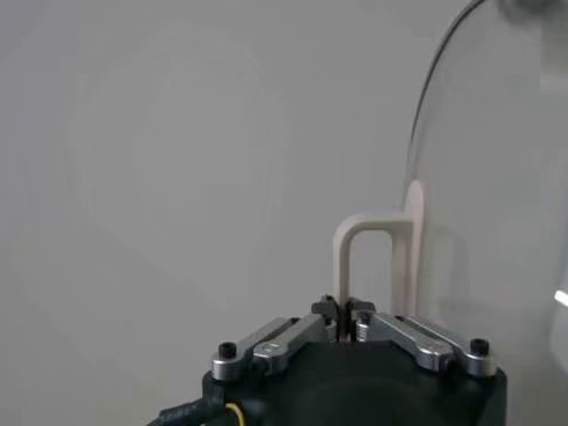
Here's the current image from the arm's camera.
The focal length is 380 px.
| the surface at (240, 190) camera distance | 58.2 cm |
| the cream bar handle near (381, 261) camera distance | 58.2 cm |
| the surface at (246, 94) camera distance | 53.9 cm |
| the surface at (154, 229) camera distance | 62.1 cm |
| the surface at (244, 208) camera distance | 59.0 cm |
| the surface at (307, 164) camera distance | 55.6 cm |
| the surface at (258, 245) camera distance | 60.4 cm |
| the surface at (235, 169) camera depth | 57.3 cm |
